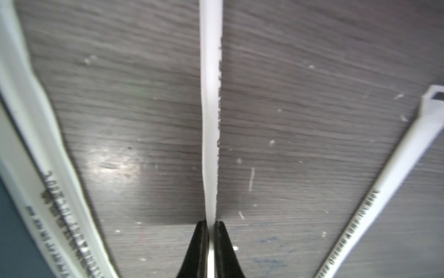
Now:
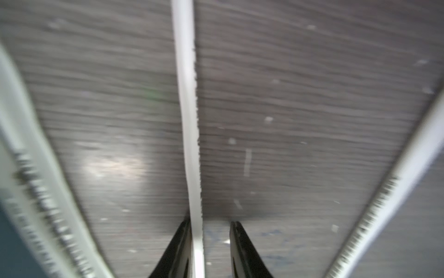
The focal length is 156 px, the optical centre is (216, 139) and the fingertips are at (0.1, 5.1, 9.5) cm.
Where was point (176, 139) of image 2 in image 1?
[190, 159]
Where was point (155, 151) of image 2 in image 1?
[170, 170]
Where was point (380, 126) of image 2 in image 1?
[365, 147]
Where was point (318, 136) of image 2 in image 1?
[313, 156]
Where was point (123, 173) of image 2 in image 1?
[139, 189]
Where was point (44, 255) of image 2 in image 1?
[61, 266]
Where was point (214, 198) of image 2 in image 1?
[221, 210]
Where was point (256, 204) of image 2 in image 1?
[257, 215]
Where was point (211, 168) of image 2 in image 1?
[219, 184]
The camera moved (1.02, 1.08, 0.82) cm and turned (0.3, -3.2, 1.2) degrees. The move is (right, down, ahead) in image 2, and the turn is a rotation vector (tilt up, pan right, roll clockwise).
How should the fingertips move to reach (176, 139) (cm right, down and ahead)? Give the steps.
Same point in image 1: (190, 159)
Lens distortion: small
Corrected for the turn = (190, 159) rotated by (-0.3, 3.2, -1.2) degrees = (199, 160)
Parallax in x = 199 - 176 = 23 px
Pixels from centre = 199 - 216 = -17 px
Depth = (focal length × move right - pixels from centre × move ahead) / parallax = (156 × 1.02 - (-17) × 0.82) / 23 = (159.12 - (-13.94)) / 23 = 173.06 / 23 = 7.5 cm
Right of the camera = (x - centre x) × depth / focal length = (176 - 216) × 7.5 / 156 = -1.9 cm
Down from the camera = (y - centre y) × depth / focal length = (139 - 139) × 7.5 / 156 = 0.0 cm
From the fingertips = (right, down, depth) - fingertips = (-1.9, 0.0, 7.5) - (0.1, 5.1, 9.5) = (-2.0, -5.1, -2.0) cm
Between the fingers? no
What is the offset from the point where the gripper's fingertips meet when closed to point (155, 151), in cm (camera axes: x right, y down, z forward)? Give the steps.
Same point in image 1: (170, 170)
Lens distortion: small
Corrected for the turn = (170, 170) rotated by (-0.3, 3.2, -1.2) degrees = (180, 171)
Parallax in x = 180 - 155 = 25 px
Pixels from centre = 180 - 216 = -36 px
Depth = (focal length × move right - pixels from centre × move ahead) / parallax = (156 × 1.02 - (-36) × 0.82) / 25 = (159.12 - (-29.52)) / 25 = 188.64 / 25 = 7.5 cm
Right of the camera = (x - centre x) × depth / focal length = (155 - 216) × 7.5 / 156 = -2.9 cm
Down from the camera = (y - centre y) × depth / focal length = (151 - 139) × 7.5 / 156 = 0.6 cm
From the fingertips = (right, down, depth) - fingertips = (-2.9, 0.6, 7.5) - (0.1, 5.1, 9.5) = (-3.0, -4.5, -2.0) cm
Between the fingers? no
